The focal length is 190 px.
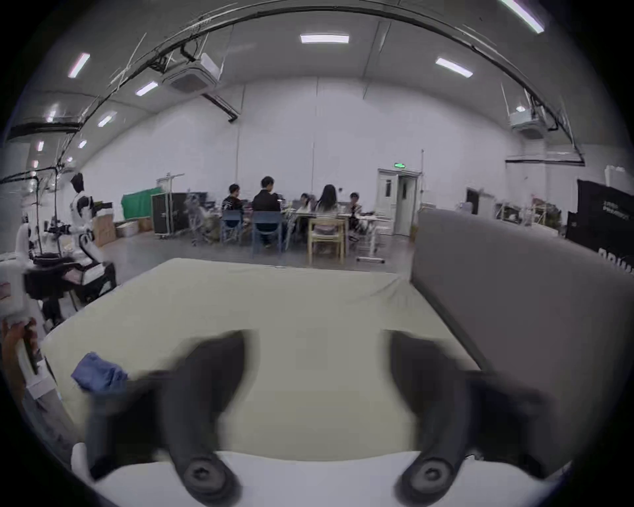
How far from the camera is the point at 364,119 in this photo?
492.0cm

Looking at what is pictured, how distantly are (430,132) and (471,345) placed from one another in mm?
7095

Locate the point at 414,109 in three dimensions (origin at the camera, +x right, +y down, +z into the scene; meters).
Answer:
(3.345, -4.949, 4.622)

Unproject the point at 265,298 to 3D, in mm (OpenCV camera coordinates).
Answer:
(-266, 232, 940)

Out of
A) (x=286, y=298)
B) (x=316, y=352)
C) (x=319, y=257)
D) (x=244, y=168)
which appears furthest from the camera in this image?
(x=244, y=168)

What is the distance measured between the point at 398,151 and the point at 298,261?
16.394ft

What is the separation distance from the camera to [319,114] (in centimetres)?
495.1

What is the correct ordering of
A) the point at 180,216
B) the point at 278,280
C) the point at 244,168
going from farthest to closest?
1. the point at 244,168
2. the point at 180,216
3. the point at 278,280

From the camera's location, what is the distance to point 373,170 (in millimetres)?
5401

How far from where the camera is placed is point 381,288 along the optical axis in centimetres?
109.1

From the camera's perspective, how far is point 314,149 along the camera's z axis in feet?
17.421

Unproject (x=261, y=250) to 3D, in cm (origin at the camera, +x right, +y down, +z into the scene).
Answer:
(-107.8, -6.6, 359.1)

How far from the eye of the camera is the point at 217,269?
49.68 inches

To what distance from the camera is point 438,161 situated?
5.111m

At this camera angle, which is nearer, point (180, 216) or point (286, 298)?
point (286, 298)

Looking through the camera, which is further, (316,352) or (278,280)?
(278,280)

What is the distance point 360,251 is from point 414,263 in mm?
2760

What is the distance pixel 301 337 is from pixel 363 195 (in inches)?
222.33

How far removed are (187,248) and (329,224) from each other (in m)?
3.066

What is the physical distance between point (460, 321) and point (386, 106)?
22.364 ft

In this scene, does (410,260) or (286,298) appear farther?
(410,260)

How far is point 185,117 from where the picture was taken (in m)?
4.932

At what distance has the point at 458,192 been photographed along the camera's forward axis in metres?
5.361
